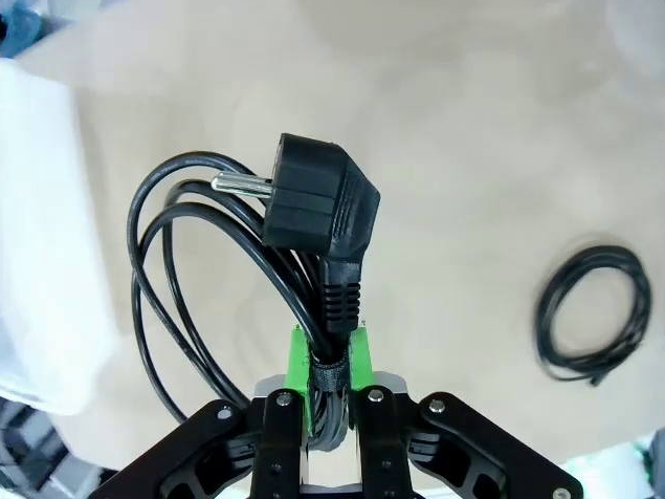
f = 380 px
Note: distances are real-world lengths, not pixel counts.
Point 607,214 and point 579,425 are 0.27 m apart.
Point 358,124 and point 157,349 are 0.31 m apart.
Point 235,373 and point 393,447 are 0.33 m apart.
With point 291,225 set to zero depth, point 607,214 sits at 0.19 m.
